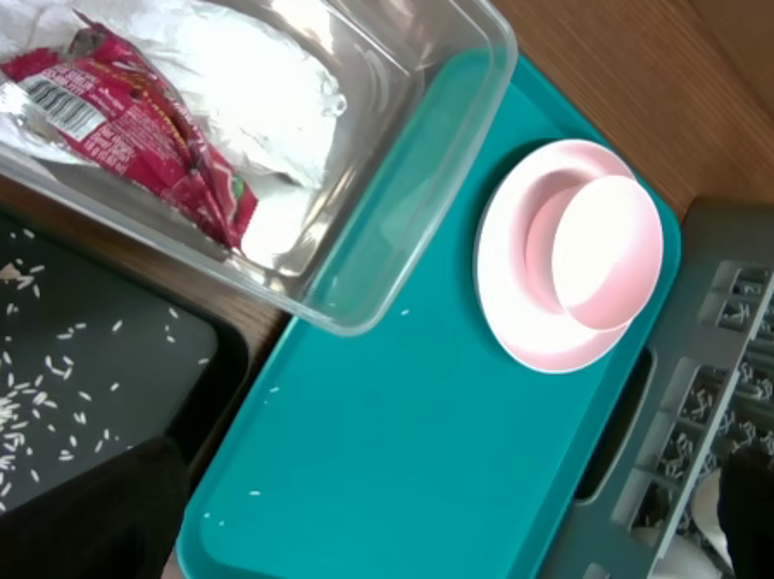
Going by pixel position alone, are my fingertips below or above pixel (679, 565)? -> above
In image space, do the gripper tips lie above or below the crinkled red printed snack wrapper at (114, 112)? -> below
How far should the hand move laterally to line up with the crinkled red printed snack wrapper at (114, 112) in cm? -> left by 15.4
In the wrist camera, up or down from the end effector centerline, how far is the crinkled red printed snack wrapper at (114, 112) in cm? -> up by 2.6
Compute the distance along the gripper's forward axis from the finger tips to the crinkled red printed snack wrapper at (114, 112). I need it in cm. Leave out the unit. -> 18.5
